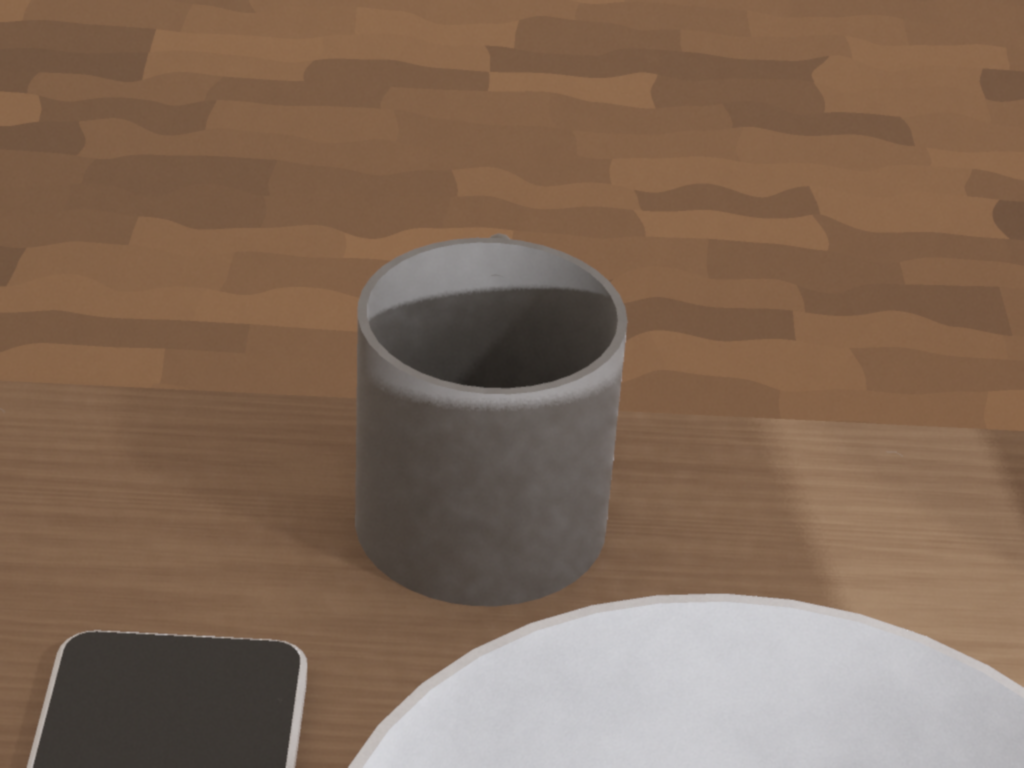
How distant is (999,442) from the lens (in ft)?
2.67

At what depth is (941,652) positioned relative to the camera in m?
0.56

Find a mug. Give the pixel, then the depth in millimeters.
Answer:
[478, 453], 691 millimeters

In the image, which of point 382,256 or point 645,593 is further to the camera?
point 382,256

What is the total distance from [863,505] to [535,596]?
129 millimetres

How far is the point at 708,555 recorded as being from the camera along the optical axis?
2.481 ft

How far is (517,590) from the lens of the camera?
728 millimetres

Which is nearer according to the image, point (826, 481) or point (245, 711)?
point (245, 711)

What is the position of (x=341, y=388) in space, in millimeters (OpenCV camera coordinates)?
(-145, 4, 1886)

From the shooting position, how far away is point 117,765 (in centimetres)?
65.5

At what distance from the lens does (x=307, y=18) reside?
2408 millimetres

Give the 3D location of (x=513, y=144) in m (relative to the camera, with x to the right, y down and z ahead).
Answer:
(0.002, -0.239, 2.220)

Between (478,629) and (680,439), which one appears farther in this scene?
(680,439)

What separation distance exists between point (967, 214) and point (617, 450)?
1431 millimetres

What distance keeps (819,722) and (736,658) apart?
0.098ft

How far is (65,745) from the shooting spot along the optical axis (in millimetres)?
661

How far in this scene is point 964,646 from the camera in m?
0.73

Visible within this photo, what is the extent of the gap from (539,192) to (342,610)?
4.762ft
